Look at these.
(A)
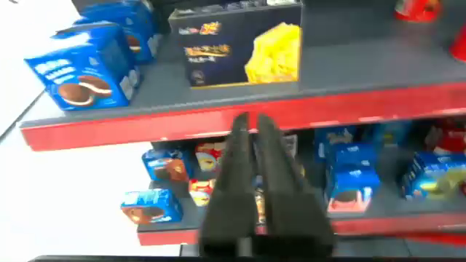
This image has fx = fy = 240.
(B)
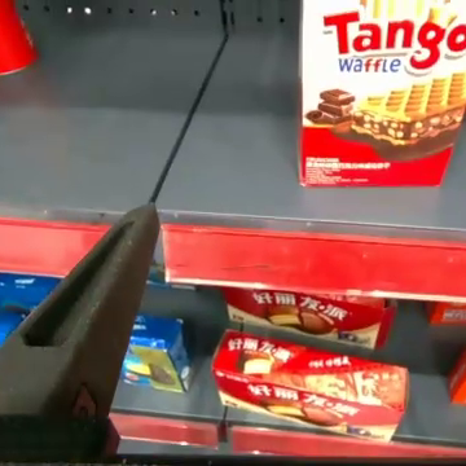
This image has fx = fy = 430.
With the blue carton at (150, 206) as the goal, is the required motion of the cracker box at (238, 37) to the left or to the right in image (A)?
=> left
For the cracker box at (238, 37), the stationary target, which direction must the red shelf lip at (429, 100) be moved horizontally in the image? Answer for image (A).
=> left
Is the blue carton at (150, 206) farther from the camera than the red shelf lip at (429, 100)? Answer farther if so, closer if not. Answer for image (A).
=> farther
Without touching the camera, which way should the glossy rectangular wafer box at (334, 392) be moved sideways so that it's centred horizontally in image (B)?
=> left
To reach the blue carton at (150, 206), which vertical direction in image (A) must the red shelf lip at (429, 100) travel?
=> down
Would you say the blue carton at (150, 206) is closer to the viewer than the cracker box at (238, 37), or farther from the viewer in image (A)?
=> farther
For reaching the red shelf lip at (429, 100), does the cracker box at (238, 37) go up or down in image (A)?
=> down
